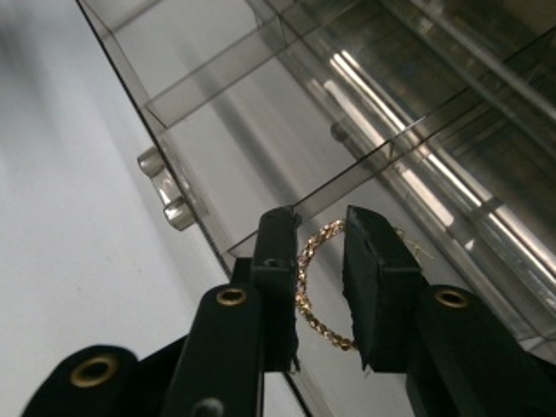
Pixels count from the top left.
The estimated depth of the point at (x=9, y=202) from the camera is 25 centimeters.
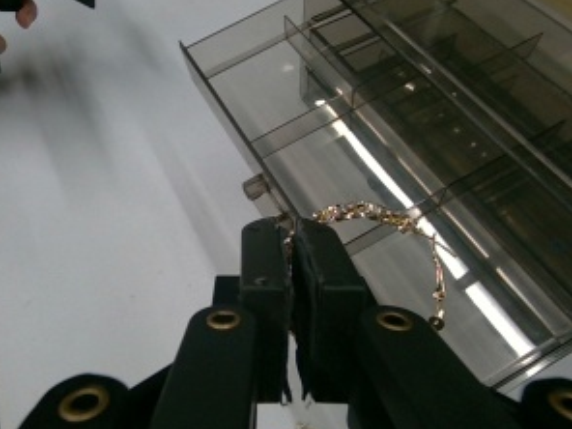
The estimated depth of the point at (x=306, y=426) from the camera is 22 centimeters.
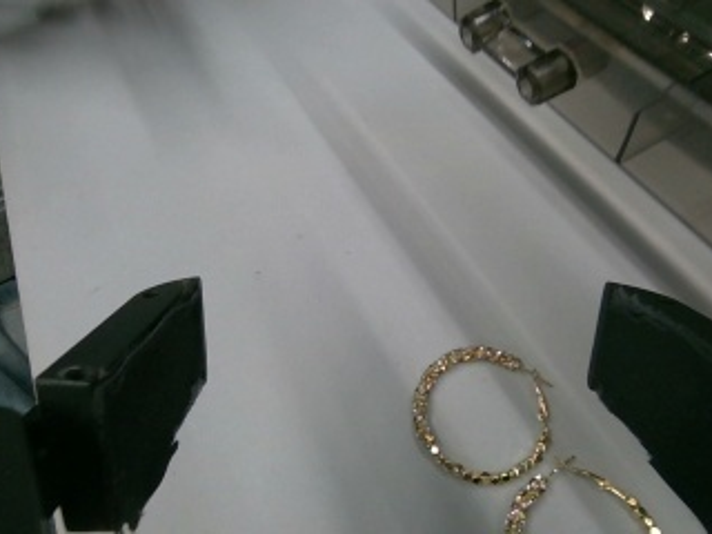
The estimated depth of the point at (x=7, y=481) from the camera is 5 centimeters.
